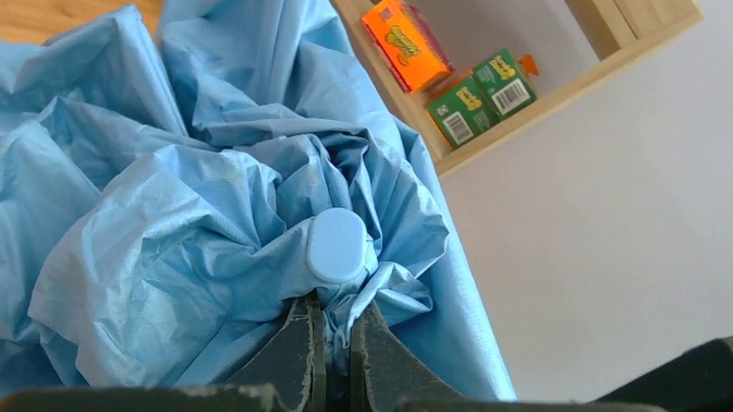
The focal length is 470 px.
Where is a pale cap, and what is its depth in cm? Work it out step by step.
Pixel: (336, 246)
Edges: (307, 245), (364, 245)
Size in pixels = 364 - 307 = 57 px
Real size ≈ 1.5 cm
Depth = focal length * real size / size in pixels = 470 * 1.5 / 57 = 12.4 cm
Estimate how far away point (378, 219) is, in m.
0.143
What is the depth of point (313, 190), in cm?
13.8
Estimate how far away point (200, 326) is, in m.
0.129
